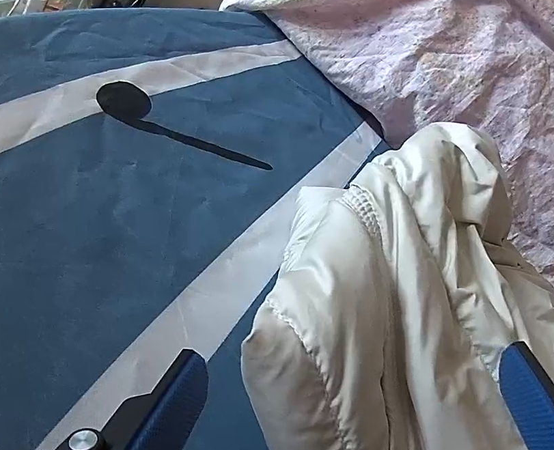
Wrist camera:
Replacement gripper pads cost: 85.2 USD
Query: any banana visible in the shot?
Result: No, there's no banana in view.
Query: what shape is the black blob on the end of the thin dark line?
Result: Roughly oval
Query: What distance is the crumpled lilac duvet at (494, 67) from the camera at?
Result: 40.5 cm
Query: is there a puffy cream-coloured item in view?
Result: Yes, there's a shiny cream one with stitched seams.
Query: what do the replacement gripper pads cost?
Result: 85.2 USD
